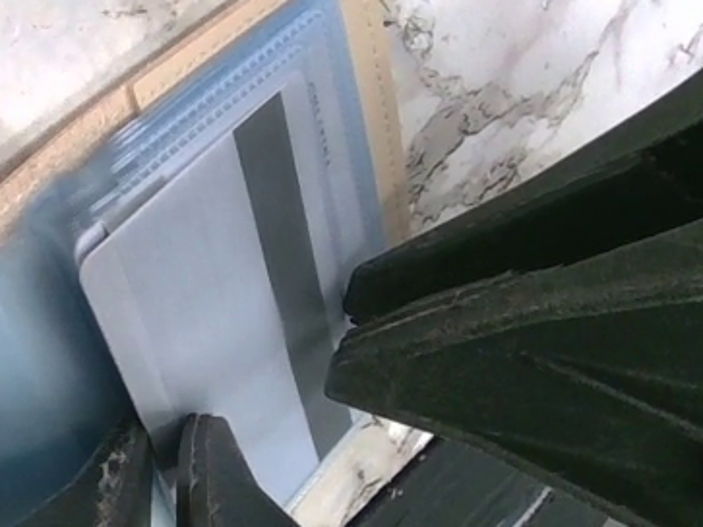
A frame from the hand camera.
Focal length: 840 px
Q1. what's the gap in depth from pixel (97, 266) to pixel (547, 225)
a) 0.02 m
b) 0.06 m
c) 0.01 m
d) 0.03 m
A1. d)

Q2. what's the gap in depth from pixel (446, 278) to pixel (576, 117)
a) 0.15 m
b) 0.07 m
c) 0.05 m
d) 0.11 m
A2. d)

Q3. what's the gap in depth from pixel (622, 411) to pixel (289, 380)
Answer in metres.
A3. 0.03 m

Q4. Find the distance between pixel (285, 217) and the camera.
a) 0.33 m
b) 0.23 m
c) 0.47 m
d) 0.17 m
A4. d)

Q5. Give the 3D distance separating pixel (289, 380) and pixel (285, 217). Answer in metres.
A5. 0.04 m

